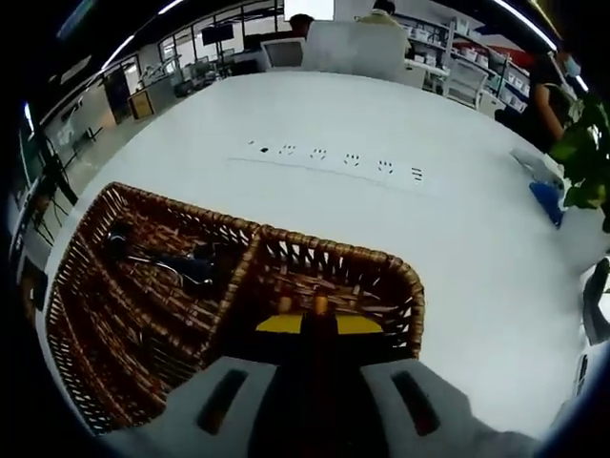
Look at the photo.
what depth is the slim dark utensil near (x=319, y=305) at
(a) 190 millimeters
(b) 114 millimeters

b

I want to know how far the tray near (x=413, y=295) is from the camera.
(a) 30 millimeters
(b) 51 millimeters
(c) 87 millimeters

c

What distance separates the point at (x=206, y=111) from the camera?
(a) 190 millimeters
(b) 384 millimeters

b

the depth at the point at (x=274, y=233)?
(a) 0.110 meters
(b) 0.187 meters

a

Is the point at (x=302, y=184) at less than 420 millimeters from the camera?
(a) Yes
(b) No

a

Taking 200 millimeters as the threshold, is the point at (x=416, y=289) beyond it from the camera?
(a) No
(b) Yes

a

